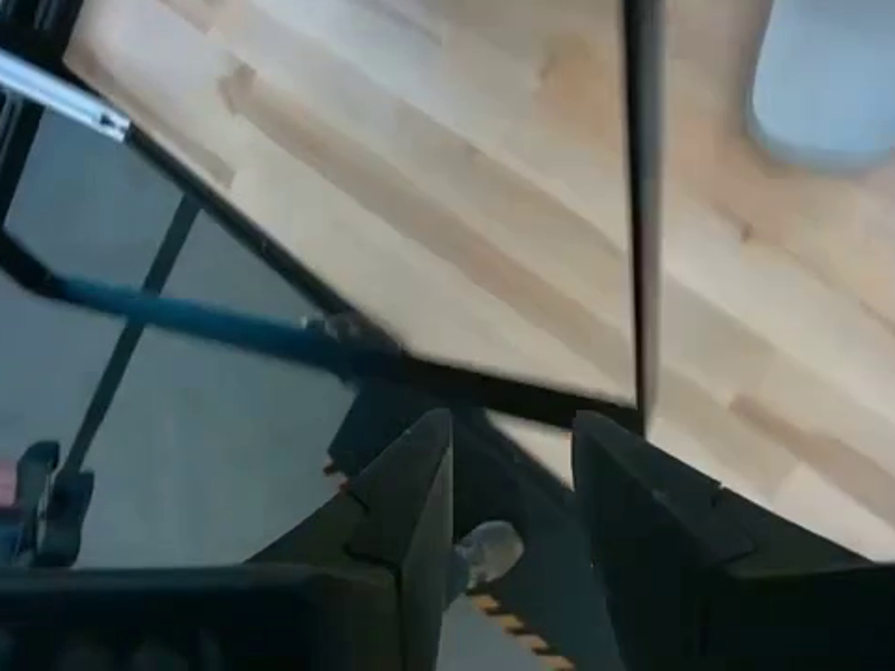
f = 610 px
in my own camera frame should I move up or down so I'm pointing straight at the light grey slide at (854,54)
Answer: up
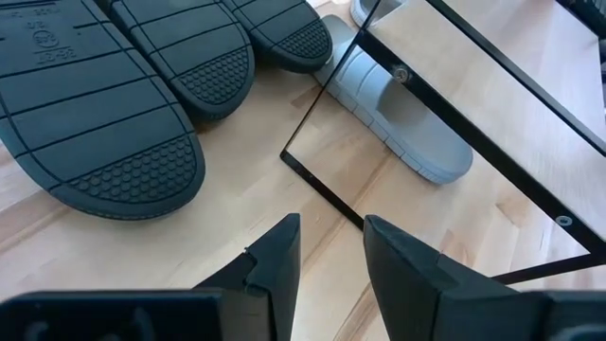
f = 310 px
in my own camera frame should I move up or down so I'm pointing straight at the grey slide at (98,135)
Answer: up
